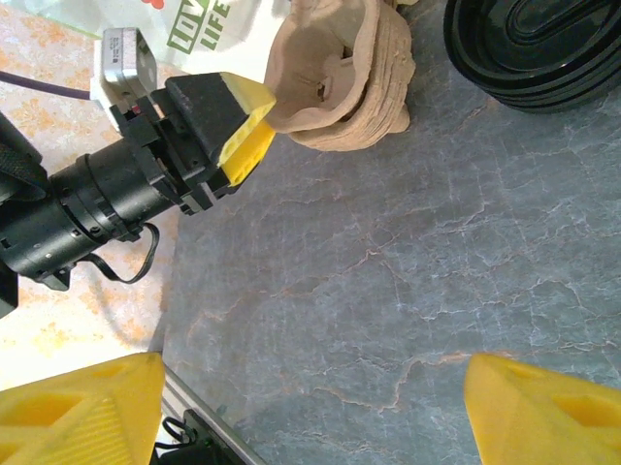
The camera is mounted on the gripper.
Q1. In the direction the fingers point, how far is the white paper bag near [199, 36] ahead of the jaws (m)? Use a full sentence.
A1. Looking down the gripper's axis, the fingertips are behind the white paper bag by 0.351 metres.

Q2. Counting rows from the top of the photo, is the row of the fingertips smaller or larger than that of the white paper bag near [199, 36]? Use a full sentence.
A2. The row number is larger for the fingertips.

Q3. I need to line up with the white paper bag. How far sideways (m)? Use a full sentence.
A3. The lateral shift required before the jaws line up with the white paper bag is 0.114 metres left.

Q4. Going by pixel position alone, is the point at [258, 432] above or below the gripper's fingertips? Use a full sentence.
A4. The point at [258, 432] appears below the gripper's fingertips in the picture.

